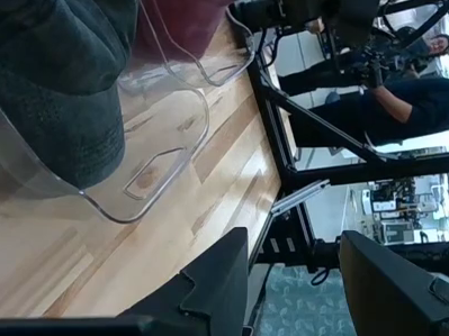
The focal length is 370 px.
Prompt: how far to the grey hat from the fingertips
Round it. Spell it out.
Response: Nineteen centimetres.

